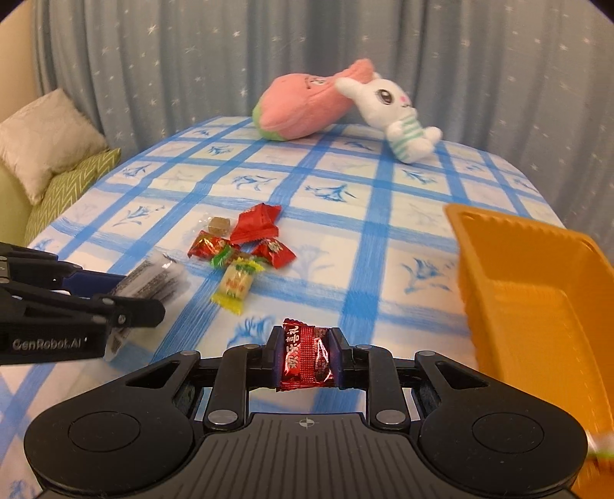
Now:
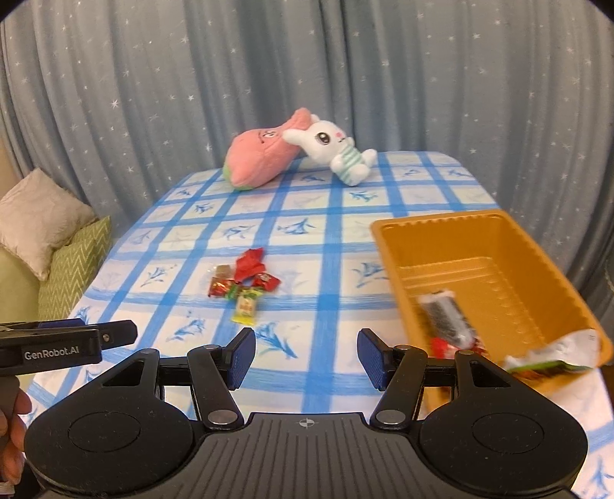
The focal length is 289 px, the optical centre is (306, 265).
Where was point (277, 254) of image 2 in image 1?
[298, 220]
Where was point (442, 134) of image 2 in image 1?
[506, 140]
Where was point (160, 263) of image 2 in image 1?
[146, 201]
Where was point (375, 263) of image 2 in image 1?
[431, 263]
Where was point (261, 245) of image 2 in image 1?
[279, 203]
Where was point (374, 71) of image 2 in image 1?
[450, 49]
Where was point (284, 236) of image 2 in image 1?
[312, 198]
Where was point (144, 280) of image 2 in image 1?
[120, 218]
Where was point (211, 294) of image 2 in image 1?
[193, 253]
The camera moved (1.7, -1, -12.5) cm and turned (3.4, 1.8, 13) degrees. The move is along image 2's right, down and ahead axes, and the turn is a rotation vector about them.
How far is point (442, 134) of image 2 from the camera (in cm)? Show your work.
In image 1: (506, 140)
Lens distortion: too large to triangulate
Depth ≈ 72.5 cm
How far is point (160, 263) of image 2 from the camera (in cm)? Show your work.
In image 1: (146, 201)
Lens distortion: too large to triangulate
Depth ≈ 46.4 cm
